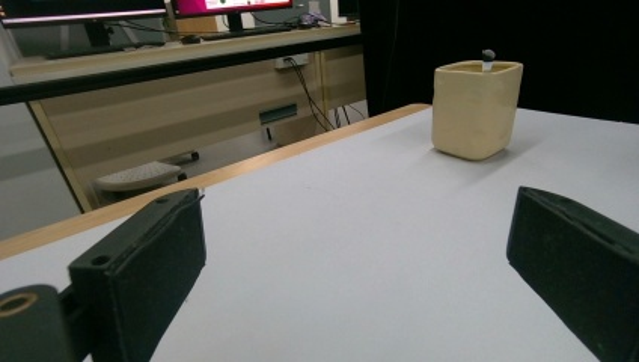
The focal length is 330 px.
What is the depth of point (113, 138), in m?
1.24
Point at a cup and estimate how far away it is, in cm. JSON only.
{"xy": [475, 97], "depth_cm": 37.4}
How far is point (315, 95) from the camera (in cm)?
169.4
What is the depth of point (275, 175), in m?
0.43
